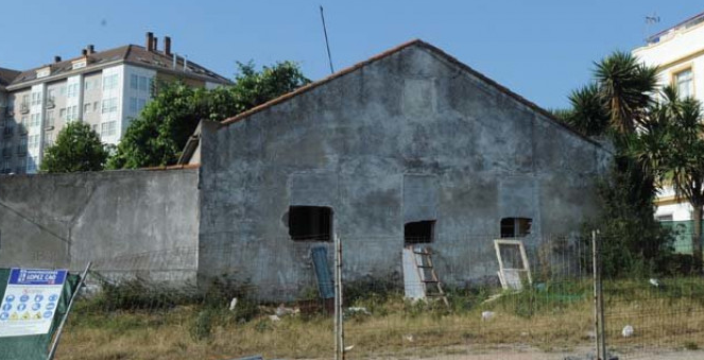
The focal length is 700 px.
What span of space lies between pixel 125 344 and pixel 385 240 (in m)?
7.55

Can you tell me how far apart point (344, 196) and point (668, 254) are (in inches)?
341

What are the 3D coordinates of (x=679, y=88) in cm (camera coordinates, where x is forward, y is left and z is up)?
(3070, -1449, 405)

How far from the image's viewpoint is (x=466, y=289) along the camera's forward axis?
17254 mm

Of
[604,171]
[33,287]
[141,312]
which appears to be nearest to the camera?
[33,287]

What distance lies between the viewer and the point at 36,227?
16881mm

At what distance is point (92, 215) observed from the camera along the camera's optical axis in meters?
16.7

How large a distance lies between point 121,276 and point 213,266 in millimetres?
1994

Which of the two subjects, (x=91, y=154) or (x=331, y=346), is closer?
(x=331, y=346)

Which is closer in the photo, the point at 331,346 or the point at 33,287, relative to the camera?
the point at 33,287

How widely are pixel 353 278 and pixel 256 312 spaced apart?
9.57 feet

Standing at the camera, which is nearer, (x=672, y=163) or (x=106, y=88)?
(x=672, y=163)

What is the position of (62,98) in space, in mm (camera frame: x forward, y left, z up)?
(76058, 30964, 8723)

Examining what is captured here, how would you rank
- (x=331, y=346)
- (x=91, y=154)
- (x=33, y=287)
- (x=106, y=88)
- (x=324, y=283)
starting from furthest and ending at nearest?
(x=106, y=88) → (x=91, y=154) → (x=324, y=283) → (x=331, y=346) → (x=33, y=287)

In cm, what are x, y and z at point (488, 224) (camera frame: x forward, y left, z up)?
(1830, -361, -117)

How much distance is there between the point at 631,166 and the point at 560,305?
6.82 m

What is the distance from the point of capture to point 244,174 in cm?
1664

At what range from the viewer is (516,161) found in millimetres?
18643

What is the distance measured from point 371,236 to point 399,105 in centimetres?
349

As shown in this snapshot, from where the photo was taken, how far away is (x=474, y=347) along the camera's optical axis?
11.4 meters

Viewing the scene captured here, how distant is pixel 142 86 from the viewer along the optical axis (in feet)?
230

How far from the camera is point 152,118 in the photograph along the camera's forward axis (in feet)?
103

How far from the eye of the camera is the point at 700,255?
17746mm
